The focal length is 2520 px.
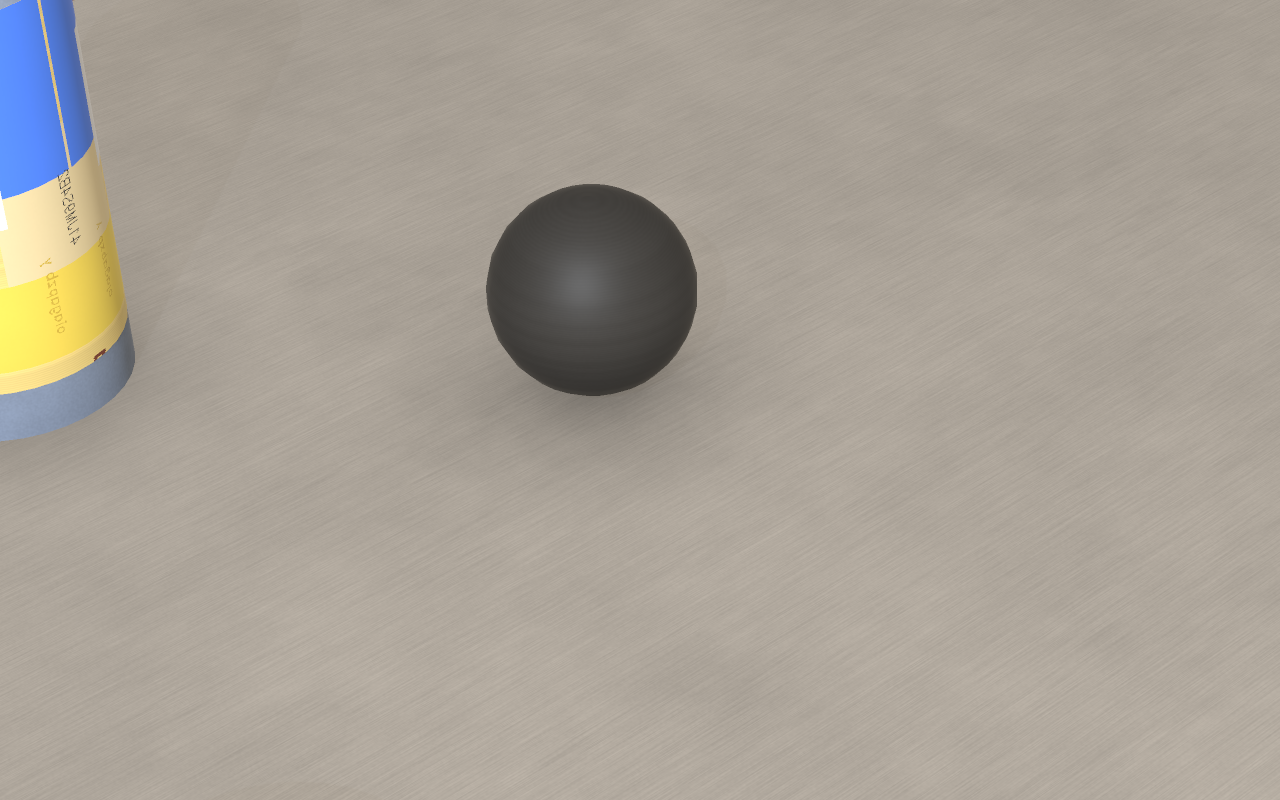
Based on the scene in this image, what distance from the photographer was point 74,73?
64.5 centimetres

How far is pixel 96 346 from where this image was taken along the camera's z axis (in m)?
0.679

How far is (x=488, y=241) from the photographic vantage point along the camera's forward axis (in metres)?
0.752

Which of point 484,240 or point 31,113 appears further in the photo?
point 484,240

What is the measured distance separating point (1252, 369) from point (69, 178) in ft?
1.049

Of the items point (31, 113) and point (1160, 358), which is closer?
point (31, 113)

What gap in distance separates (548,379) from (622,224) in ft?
0.152

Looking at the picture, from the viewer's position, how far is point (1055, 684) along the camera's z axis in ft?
1.915

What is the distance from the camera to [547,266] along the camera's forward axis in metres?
0.650

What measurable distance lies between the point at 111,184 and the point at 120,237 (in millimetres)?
33

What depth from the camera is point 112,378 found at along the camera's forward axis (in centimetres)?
68.9

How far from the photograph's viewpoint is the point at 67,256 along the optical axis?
2.159 ft

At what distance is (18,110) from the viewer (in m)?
0.628

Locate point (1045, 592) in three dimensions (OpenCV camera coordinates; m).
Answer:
(0.098, 0.047, 0.611)

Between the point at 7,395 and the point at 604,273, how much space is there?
0.536 feet

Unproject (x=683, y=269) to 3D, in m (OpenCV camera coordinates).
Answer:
(0.011, -0.034, 0.662)

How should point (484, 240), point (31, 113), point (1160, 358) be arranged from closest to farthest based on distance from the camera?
1. point (31, 113)
2. point (1160, 358)
3. point (484, 240)

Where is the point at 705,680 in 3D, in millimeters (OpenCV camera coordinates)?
(15, 66, 589)

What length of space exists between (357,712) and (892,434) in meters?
0.168

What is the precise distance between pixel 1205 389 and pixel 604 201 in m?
0.170

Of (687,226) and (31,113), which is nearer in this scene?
(31,113)

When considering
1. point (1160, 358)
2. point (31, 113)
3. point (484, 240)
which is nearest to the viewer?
point (31, 113)

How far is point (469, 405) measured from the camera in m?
0.683
